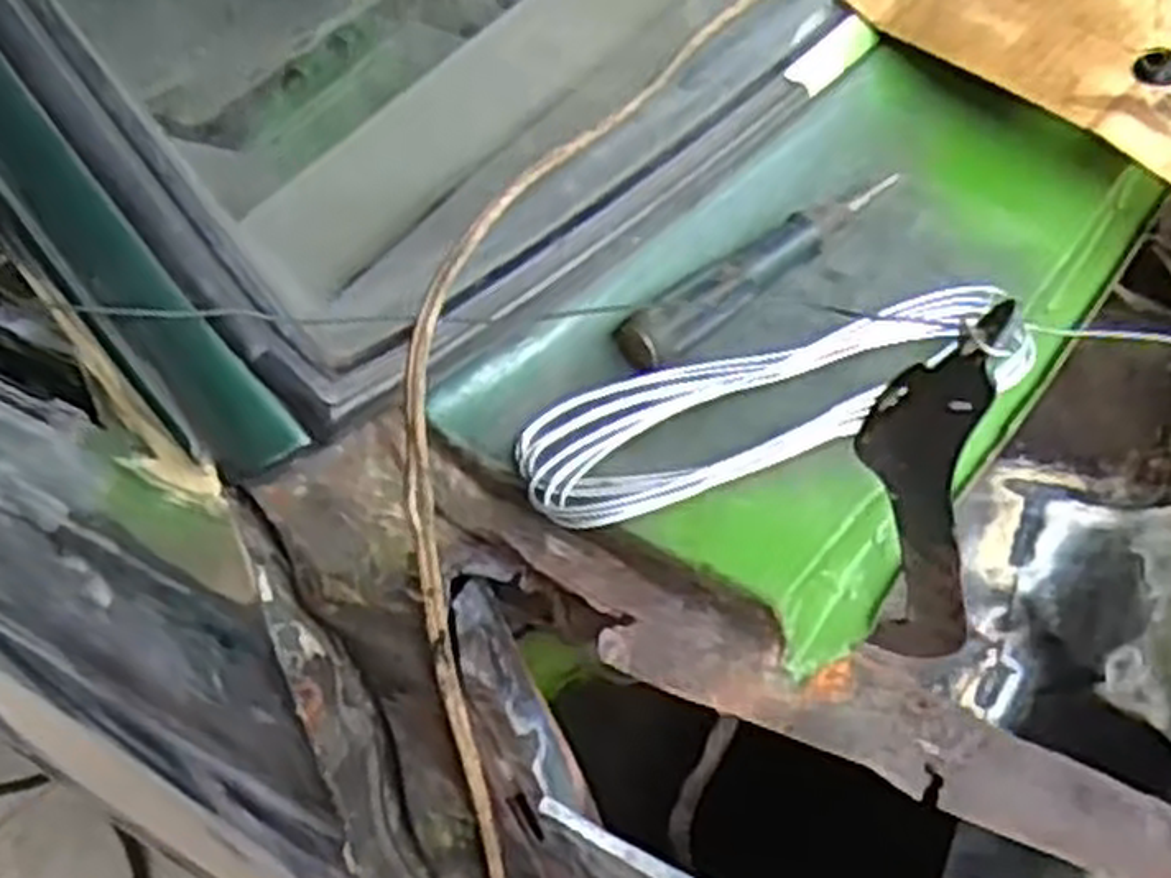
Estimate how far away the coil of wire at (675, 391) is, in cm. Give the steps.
Edges: (528, 494), (1025, 328)
Actual span parallel to the image plane ≈ 20.2 cm
Span in pixels = √((1025 - 528)² + (494 - 328)²) = 524 px
Focal length ≈ 1200 px
Depth = focal length · actual span / span in pixels = 1200 · 20.2 / 524 = 46.3 cm
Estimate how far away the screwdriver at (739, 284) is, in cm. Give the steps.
Edges: (624, 360), (895, 173)
Actual span parallel to the image plane ≈ 14.1 cm
Span in pixels = √((895 - 624)² + (360 - 173)²) = 329 px
Depth = focal length · actual span / span in pixels = 1200 · 14.1 / 329 = 51.4 cm
